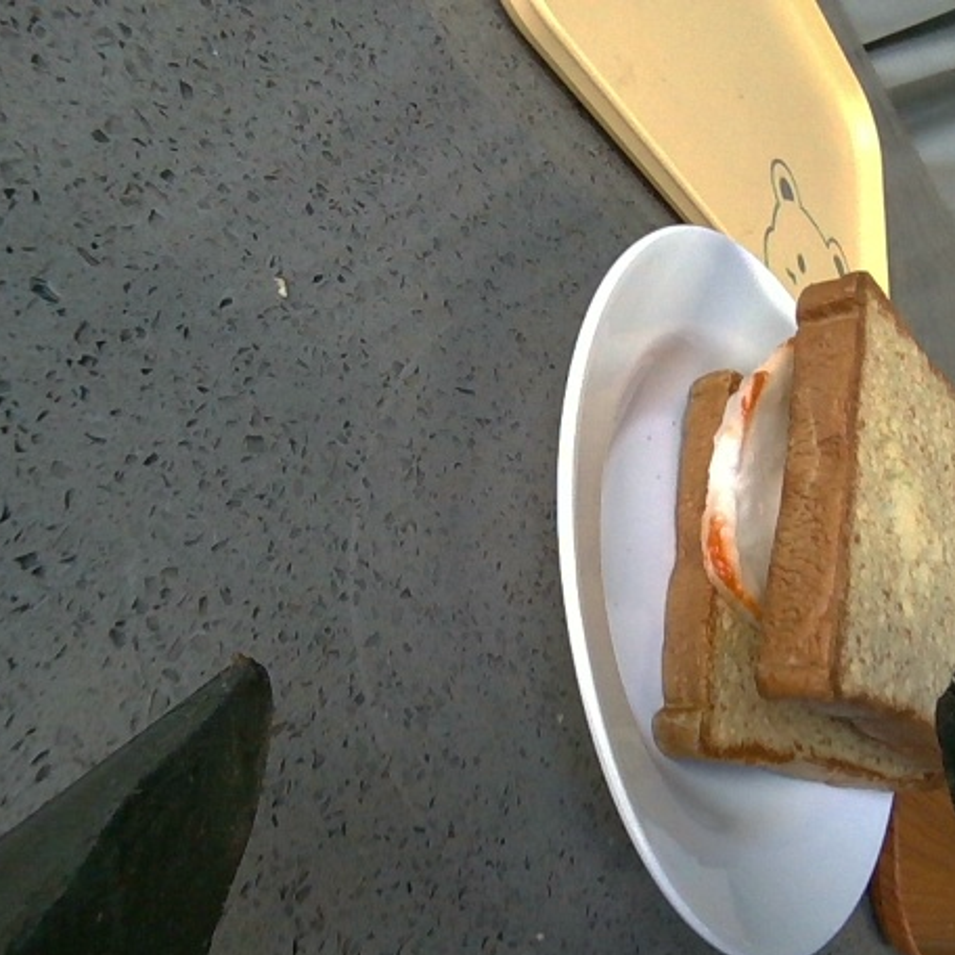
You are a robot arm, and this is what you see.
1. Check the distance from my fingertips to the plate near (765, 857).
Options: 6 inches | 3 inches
6 inches
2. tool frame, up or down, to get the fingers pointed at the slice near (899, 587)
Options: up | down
down
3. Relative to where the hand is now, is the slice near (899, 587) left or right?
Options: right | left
right
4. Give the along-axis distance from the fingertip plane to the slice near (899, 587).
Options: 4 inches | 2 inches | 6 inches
4 inches
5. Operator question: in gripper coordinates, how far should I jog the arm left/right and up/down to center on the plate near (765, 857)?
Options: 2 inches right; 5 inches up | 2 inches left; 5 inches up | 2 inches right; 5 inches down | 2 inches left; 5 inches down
2 inches right; 5 inches down
